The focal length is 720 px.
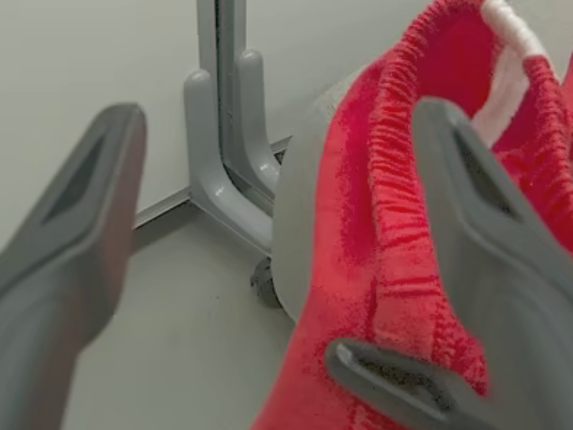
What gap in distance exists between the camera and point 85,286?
82mm

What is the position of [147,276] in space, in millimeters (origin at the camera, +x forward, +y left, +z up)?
(927, 173, -74)

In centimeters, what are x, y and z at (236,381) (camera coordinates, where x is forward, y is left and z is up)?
(81.0, 5.2, -17.4)

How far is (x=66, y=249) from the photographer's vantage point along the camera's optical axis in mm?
80

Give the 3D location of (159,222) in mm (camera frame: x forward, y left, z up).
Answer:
(1001, 173, -8)

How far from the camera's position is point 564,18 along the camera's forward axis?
68.4 centimetres

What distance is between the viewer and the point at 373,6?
99.4cm

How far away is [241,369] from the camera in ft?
2.696

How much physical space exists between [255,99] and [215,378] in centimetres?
34.0

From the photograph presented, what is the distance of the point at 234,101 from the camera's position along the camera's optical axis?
904 millimetres

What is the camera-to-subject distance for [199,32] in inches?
31.57

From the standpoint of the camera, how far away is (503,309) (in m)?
0.074

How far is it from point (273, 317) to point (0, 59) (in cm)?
42.7

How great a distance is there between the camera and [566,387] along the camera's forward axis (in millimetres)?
65
